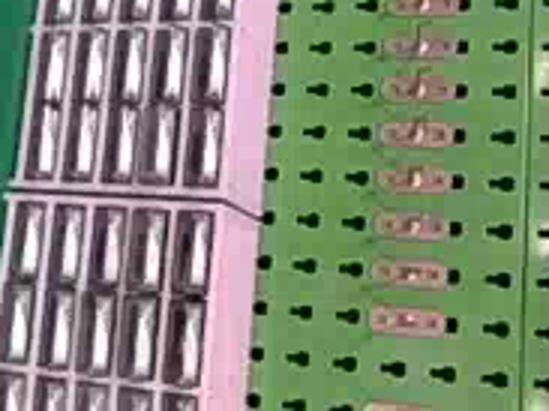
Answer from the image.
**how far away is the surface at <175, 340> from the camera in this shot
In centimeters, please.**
56.9 cm

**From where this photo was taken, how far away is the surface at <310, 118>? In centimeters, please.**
73.9 cm

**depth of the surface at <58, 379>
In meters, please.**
0.584 m

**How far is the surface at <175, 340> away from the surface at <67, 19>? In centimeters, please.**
33.9 cm

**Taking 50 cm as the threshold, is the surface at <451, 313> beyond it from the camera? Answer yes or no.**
yes

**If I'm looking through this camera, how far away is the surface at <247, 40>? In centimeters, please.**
63.2 cm

